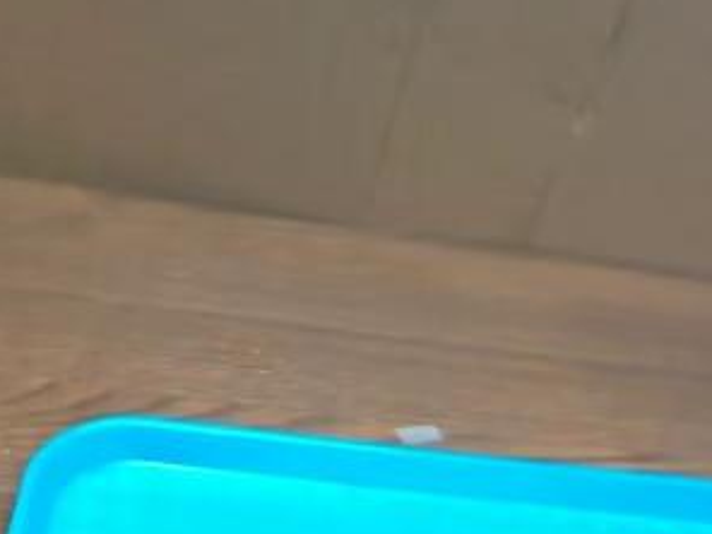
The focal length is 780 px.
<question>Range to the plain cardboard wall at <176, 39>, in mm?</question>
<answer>Estimated at 551 millimeters.</answer>
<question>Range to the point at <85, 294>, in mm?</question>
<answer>Estimated at 443 millimeters.</answer>
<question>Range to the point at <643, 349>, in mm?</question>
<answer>Estimated at 562 millimeters.</answer>
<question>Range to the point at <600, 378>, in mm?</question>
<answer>Estimated at 510 millimeters.</answer>
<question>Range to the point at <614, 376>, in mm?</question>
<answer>Estimated at 517 millimeters.</answer>
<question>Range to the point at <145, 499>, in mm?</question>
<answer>Estimated at 315 millimeters.</answer>
